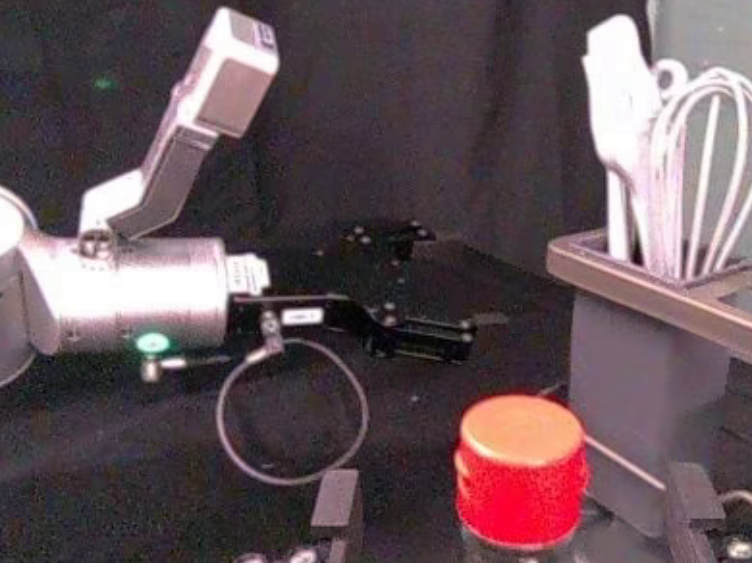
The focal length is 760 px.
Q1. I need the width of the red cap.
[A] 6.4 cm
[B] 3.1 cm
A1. B

